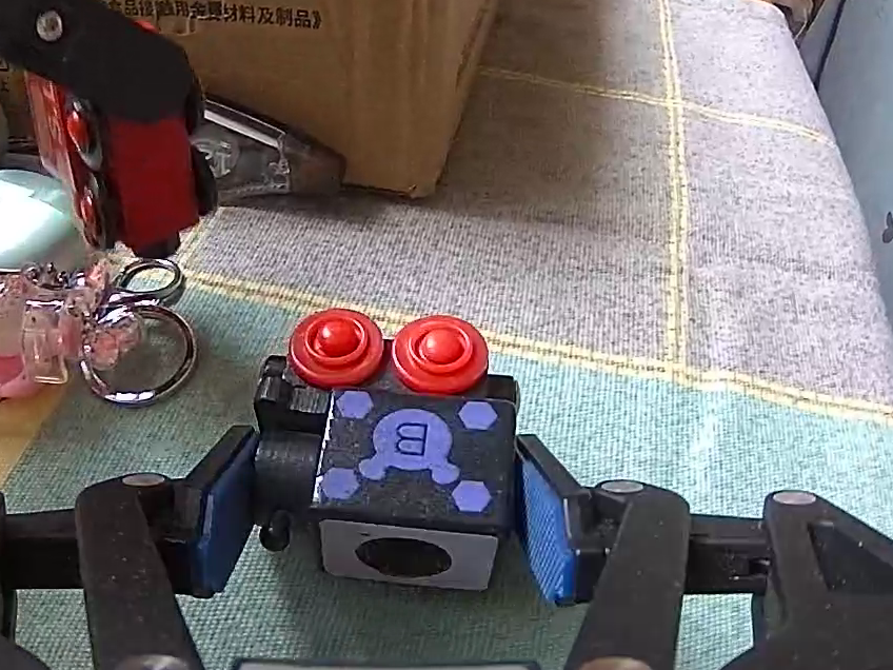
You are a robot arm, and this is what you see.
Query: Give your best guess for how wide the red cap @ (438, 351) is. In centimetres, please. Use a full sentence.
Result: The true width of the red cap @ (438, 351) is 1.7 cm.
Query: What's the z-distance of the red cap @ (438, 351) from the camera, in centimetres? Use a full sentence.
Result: From where the picture was taken, the red cap @ (438, 351) is about 14.1 cm away.
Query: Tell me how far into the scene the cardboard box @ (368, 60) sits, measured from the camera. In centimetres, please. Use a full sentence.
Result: As far as I can tell, the cardboard box @ (368, 60) is 21.8 cm from the camera.
